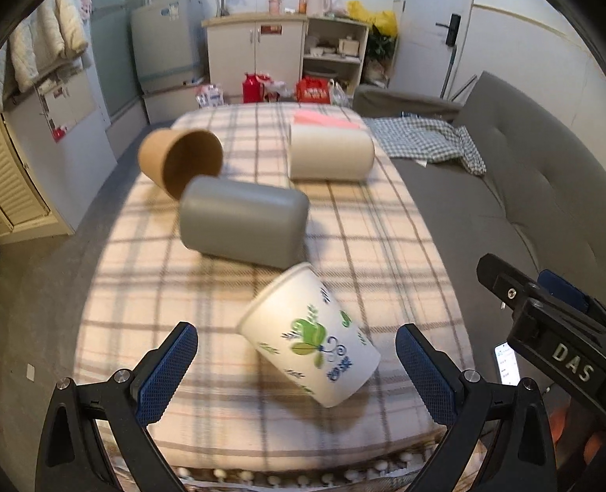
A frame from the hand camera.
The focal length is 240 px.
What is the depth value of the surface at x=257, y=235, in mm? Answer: 180 mm
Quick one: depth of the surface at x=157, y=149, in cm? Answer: 21.4 cm
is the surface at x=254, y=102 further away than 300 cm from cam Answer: no
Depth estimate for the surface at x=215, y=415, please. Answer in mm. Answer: 139 mm
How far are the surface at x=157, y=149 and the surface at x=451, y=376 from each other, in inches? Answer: 11.7 in
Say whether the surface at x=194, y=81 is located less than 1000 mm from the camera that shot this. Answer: no
